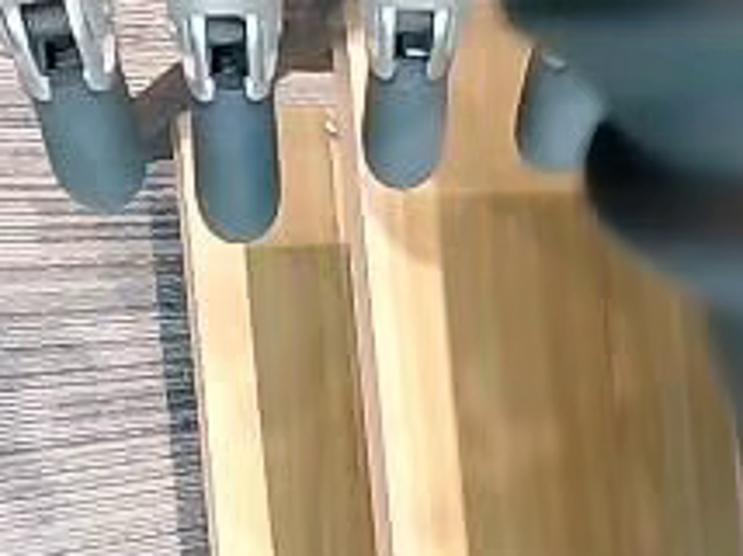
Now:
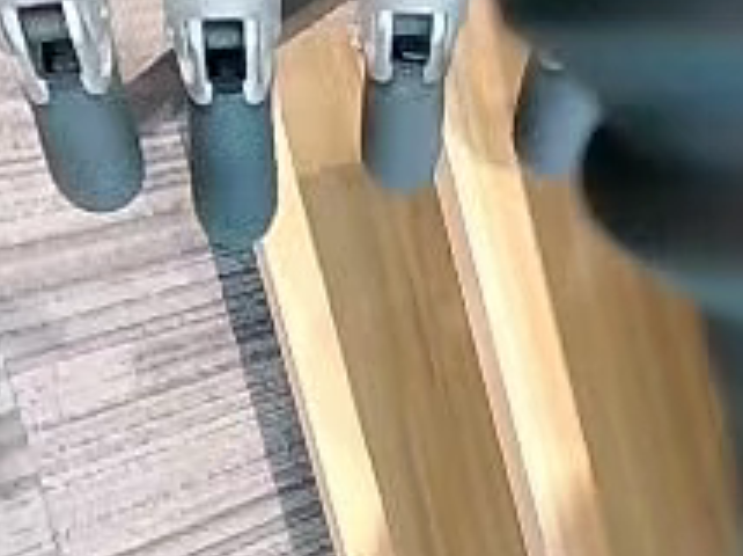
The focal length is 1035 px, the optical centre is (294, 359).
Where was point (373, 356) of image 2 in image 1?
[294, 444]
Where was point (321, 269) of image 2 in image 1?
[254, 345]
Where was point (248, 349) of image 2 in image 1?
[178, 416]
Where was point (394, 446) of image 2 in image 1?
[301, 542]
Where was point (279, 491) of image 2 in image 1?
out of view
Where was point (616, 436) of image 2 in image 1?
out of view
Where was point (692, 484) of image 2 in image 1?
out of view
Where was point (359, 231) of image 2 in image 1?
[301, 313]
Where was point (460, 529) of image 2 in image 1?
out of view
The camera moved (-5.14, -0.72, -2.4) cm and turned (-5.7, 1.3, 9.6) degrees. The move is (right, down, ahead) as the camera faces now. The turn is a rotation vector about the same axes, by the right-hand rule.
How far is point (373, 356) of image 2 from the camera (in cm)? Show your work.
In image 1: (294, 444)
Lens distortion: small
Without the rotation = (294, 444) rotated by (5.7, -1.3, -9.6) degrees = (276, 342)
Parallax in x = 276 - 373 = -97 px
Pixels from centre = 276 - 294 = -18 px
Depth = (focal length · move right - pixels from centre · move ahead) / parallax = (1035 · (-5.14) - (-18) · (-2.4)) / (-97) = (-5319.9 - 43.2) / (-97) = -5363.1 / (-97) = 55.3 cm
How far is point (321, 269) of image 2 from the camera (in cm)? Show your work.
In image 1: (254, 345)
Lens distortion: small
Without the rotation = (254, 345) rotated by (5.7, -1.3, -9.6) degrees = (220, 251)
Parallax in x = 220 - 321 = -101 px
Pixels from centre = 220 - 294 = -74 px
Depth = (focal length · move right - pixels from centre · move ahead) / parallax = (1035 · (-5.14) - (-74) · (-2.4)) / (-101) = (-5319.9 - 177.6) / (-101) = -5497.5 / (-101) = 54.4 cm
